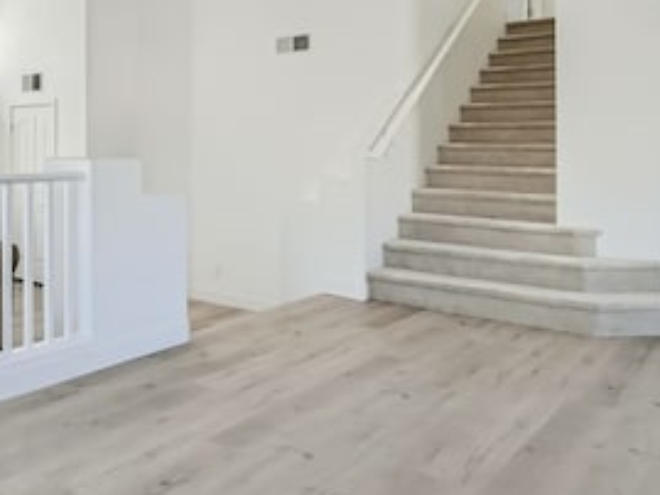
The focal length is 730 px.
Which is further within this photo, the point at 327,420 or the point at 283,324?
the point at 283,324

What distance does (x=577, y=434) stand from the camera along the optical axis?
3.39 metres

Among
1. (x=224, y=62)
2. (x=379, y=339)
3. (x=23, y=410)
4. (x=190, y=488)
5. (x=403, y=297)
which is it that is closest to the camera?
(x=190, y=488)

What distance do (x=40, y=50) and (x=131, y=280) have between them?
201 inches

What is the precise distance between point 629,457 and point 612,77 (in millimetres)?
3210

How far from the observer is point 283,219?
6964 millimetres

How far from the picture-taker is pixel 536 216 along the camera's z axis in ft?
20.0

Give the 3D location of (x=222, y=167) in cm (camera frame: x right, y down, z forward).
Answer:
(-110, -81, 735)

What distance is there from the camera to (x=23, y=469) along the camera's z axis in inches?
99.1

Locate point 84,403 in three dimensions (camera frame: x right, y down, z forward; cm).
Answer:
(-108, 69, 319)

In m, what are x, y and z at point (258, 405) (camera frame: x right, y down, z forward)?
(-0.34, 0.69, 3.37)

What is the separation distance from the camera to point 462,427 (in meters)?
3.34

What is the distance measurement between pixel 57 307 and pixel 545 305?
3080 millimetres

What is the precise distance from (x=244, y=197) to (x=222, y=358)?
3477mm

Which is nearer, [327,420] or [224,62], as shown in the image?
[327,420]

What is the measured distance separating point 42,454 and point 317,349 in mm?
1944

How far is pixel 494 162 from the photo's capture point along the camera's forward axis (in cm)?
672

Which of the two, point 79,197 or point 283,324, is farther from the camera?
point 283,324

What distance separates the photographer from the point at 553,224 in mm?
5999

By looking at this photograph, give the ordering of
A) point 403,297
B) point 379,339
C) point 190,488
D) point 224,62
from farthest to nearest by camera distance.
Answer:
point 224,62, point 403,297, point 379,339, point 190,488

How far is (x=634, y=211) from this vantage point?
5.67 m

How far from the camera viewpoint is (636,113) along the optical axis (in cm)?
556

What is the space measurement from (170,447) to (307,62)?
15.2 ft
